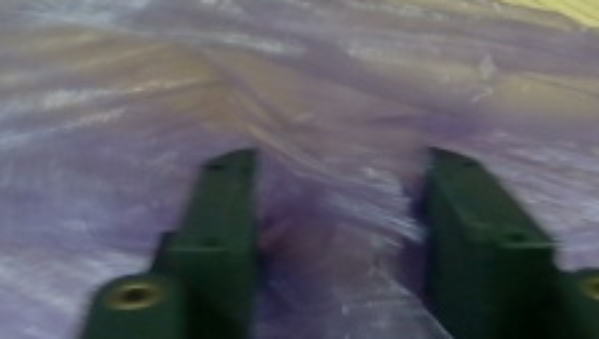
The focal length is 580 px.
Could you estimate how far the spot at pixel column 453, row 284 is from the camera, in centimetres? Answer: 8.0
Depth estimate for the spot at pixel column 118, row 329, please. Answer in centimetres. Answer: 6.0
The spot at pixel column 4, row 241 vs the spot at pixel column 68, row 46: is the first one farther from the camera? Answer: No.
